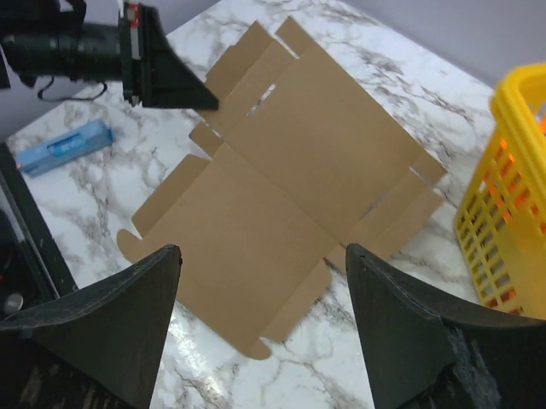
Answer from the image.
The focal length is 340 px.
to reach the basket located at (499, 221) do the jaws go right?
Yes

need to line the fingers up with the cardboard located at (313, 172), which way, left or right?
Right!

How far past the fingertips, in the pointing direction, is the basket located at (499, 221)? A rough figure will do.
Close to 11 cm.

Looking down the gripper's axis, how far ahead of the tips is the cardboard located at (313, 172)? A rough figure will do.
21 cm from the fingertips.

